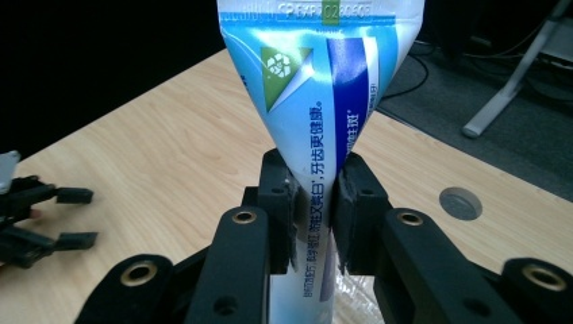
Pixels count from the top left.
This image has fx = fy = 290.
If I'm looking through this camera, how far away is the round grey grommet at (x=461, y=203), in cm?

37.1 centimetres

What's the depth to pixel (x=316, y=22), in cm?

7.4 centimetres

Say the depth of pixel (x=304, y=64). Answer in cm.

7.4 centimetres

